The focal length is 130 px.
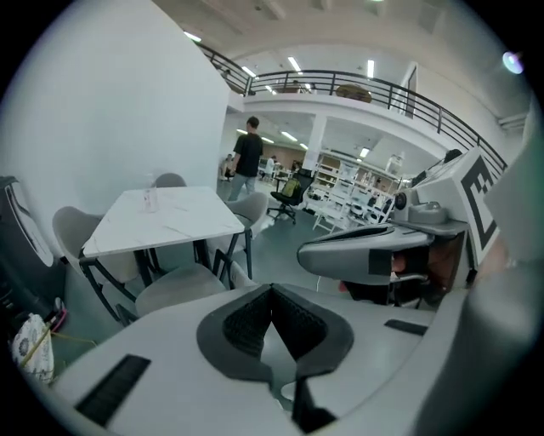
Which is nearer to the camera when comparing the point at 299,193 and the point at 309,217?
the point at 299,193

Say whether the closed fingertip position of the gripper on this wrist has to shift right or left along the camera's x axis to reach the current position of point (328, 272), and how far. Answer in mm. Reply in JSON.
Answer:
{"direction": "right", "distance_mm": 36}

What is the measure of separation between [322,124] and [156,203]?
327.8cm

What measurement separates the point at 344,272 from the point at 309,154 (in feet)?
10.46

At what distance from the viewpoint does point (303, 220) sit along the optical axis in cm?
280.8

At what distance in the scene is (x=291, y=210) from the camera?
2.78 m

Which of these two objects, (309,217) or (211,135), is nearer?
(211,135)

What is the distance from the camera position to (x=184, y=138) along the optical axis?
1213 millimetres

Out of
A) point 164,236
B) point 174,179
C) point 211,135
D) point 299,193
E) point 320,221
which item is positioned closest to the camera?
point 164,236

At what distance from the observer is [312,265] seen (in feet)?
0.32

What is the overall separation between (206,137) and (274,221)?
176.8cm

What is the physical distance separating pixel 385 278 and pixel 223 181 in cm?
495.7

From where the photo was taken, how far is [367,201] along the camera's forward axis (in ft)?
8.04

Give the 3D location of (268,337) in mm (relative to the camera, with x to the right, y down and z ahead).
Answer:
(-21, 887, 772)

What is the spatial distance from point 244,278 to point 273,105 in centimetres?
398.1

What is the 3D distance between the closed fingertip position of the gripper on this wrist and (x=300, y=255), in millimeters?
29

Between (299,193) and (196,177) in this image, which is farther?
(299,193)

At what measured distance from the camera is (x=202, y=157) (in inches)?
62.36

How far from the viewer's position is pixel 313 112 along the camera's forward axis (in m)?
2.40

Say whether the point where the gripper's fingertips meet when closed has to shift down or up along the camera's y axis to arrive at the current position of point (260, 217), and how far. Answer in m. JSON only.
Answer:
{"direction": "up", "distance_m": 0.070}

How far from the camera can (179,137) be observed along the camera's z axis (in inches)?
45.79

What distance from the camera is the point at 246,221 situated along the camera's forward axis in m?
1.19

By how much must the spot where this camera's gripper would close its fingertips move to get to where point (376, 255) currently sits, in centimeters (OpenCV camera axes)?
(6.6, -2.8, -3.6)

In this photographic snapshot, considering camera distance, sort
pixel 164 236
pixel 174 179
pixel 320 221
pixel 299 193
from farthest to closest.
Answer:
1. pixel 320 221
2. pixel 299 193
3. pixel 174 179
4. pixel 164 236

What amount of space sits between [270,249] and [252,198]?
0.82 metres

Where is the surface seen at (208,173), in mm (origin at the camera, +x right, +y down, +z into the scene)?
(-951, -711, 1797)

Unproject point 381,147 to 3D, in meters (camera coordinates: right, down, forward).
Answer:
(3.060, -2.005, 2.659)
